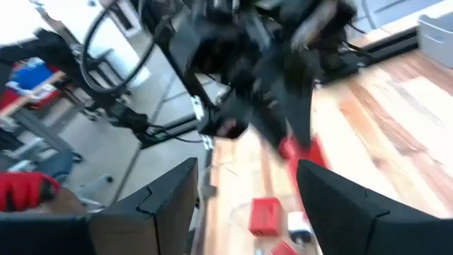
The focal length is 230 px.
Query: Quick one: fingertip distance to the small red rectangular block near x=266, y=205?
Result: Roughly 0.299 meters.
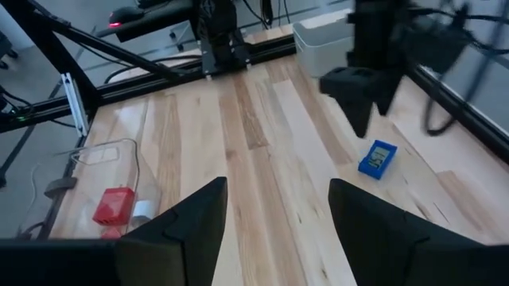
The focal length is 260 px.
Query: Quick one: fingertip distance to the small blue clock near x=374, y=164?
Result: Roughly 0.335 meters.
